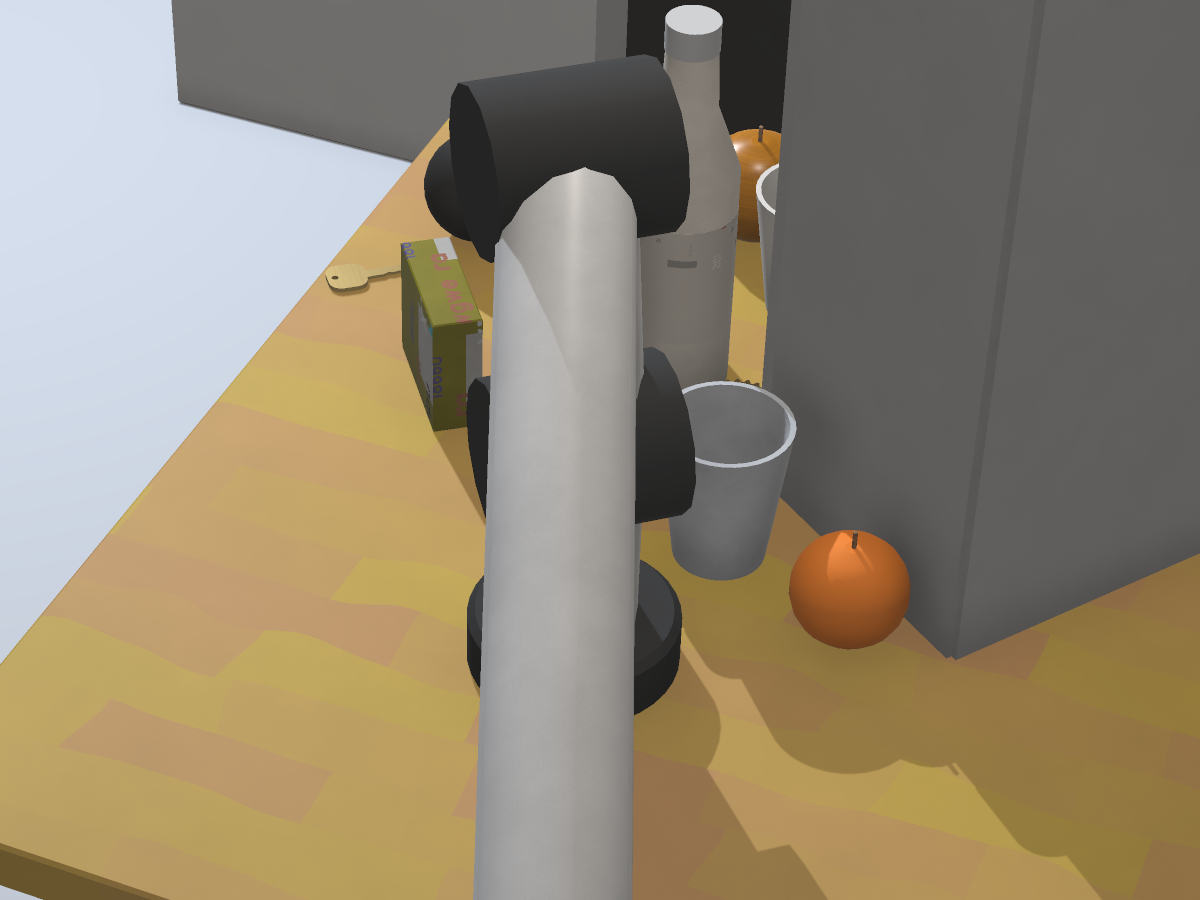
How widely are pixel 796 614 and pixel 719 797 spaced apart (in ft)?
0.39

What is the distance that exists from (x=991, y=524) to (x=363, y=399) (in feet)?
1.28

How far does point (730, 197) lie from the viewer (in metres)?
1.67

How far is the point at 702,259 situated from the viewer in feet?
5.53

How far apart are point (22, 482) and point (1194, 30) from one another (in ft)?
6.22

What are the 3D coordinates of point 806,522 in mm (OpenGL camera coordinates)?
(111, -39, -1668)

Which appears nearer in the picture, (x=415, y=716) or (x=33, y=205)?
(x=415, y=716)

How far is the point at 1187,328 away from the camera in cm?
153.5

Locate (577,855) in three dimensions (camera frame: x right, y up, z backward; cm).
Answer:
(-0.9, -15.9, -121.9)

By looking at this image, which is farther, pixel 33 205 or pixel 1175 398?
pixel 33 205

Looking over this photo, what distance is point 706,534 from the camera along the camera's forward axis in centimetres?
160.6

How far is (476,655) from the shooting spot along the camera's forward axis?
60.87 inches

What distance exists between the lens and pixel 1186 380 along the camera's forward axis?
1560 millimetres

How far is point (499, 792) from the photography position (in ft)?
4.07

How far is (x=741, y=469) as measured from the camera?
156.9 centimetres

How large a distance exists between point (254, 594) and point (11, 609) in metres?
1.39

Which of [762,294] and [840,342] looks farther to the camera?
[762,294]
